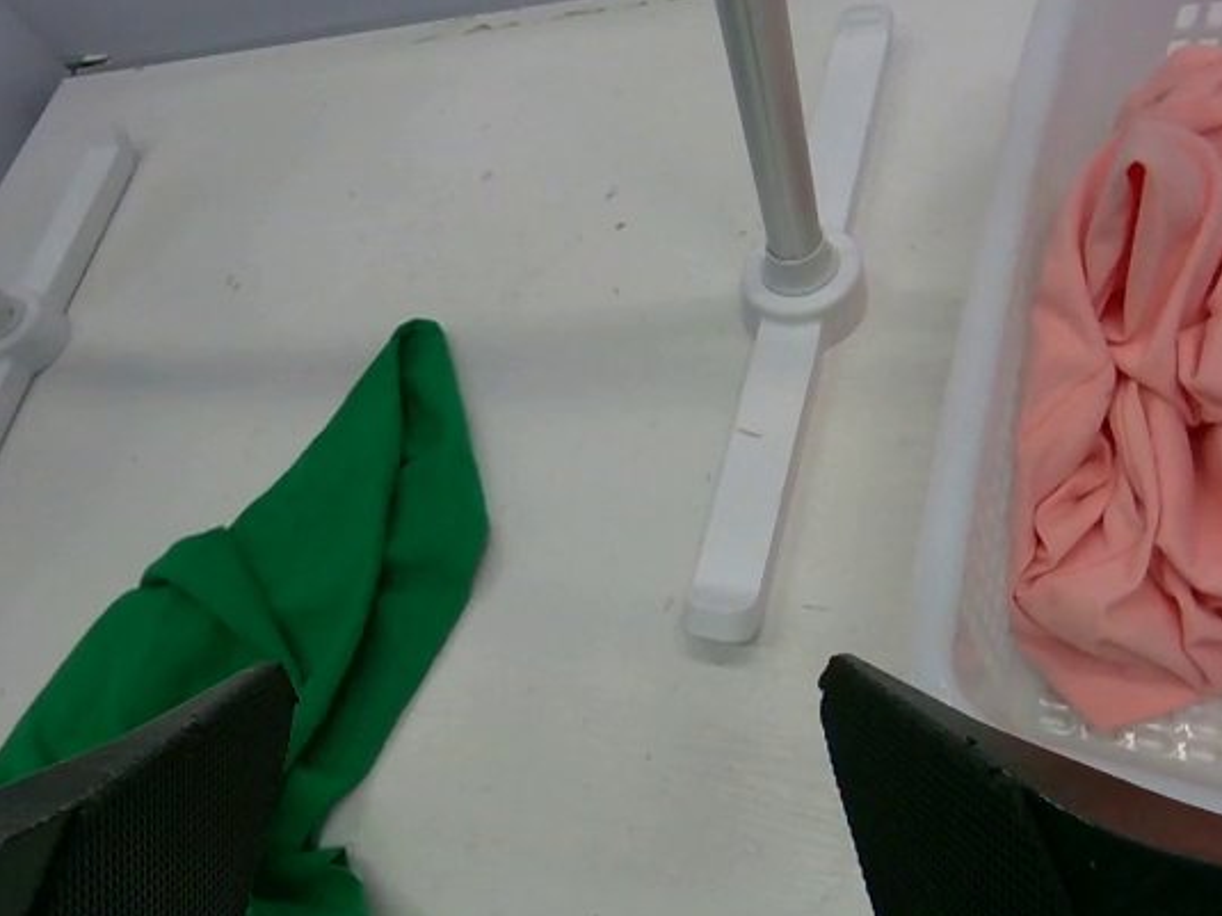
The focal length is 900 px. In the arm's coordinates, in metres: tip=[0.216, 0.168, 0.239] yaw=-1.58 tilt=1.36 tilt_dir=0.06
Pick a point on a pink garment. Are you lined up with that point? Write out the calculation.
Pink garment: at (1147, 428)
Spot straight below the gripper: (754, 864)
Offset right in the picture: about 0.154 m
Offset up in the picture: about 0.126 m
Picture right, in the arm's axes = (cos(yaw), sin(yaw)) = (cos(-1.58), sin(-1.58)) = (-0.009, -1.000)
Picture up, in the arm's axes = (-sin(yaw), cos(yaw)) = (1.000, -0.009)
Move = offset right * picture right + offset up * picture up = 0.154 * (-0.009, -1.000) + 0.126 * (1.000, -0.009) = (0.125, -0.155) m
Target = tip + move = (0.216, 0.168) + (0.125, -0.155) = (0.341, 0.013) m
Distance to move = sqrt(0.125^2 + (-0.155)^2) = 0.199 m
Lined up (within 0.02 m)? 0.199 >= 0.02, so no
